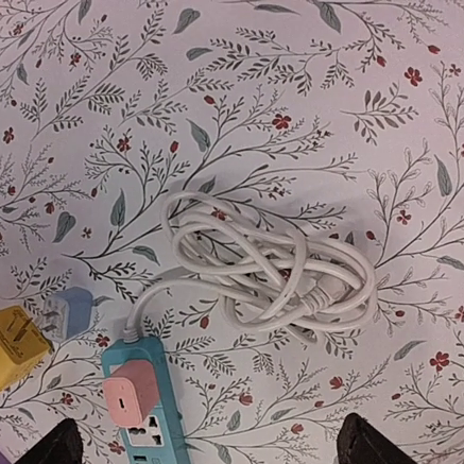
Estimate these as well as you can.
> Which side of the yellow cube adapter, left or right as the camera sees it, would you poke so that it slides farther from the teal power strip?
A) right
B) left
A
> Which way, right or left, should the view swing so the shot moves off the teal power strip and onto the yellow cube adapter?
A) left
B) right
A
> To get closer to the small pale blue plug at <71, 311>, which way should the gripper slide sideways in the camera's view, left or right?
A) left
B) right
A
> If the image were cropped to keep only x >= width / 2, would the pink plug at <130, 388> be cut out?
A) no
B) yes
B
